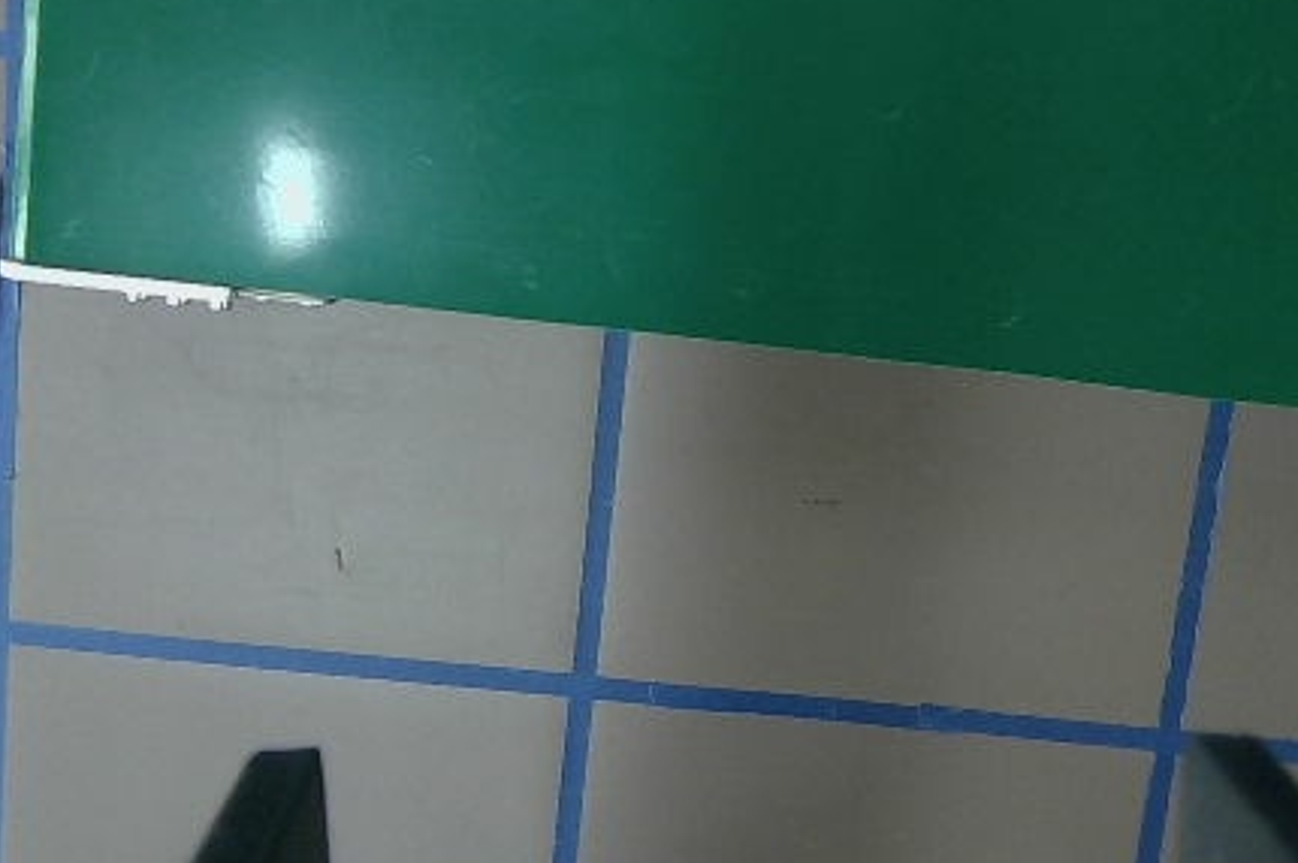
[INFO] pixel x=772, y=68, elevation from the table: 0.070 m
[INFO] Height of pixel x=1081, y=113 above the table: 0.070 m
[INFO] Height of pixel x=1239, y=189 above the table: 0.070 m
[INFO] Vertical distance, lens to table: 0.543 m
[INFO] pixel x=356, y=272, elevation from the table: 0.071 m
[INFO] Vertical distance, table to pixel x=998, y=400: 0.000 m
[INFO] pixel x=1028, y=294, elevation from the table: 0.071 m
